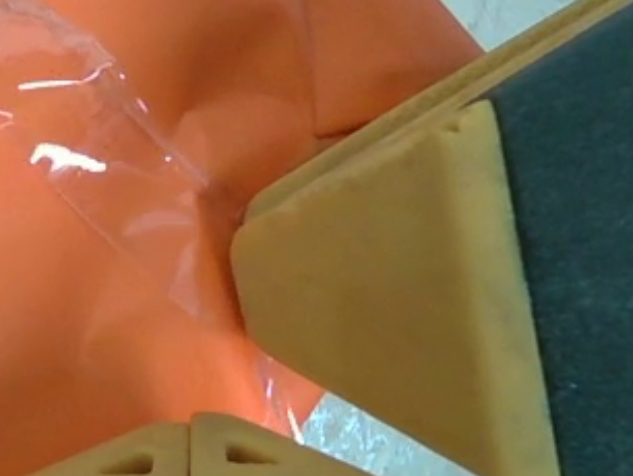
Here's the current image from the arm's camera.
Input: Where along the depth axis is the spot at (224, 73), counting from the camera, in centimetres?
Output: 10.4 centimetres
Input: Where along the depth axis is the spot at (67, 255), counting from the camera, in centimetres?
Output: 8.6 centimetres
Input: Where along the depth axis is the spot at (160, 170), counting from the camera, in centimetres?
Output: 9.4 centimetres
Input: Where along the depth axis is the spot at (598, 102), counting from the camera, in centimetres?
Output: 6.7 centimetres
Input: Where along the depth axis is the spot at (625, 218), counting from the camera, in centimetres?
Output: 6.9 centimetres
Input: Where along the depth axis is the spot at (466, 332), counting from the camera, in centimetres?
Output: 7.3 centimetres
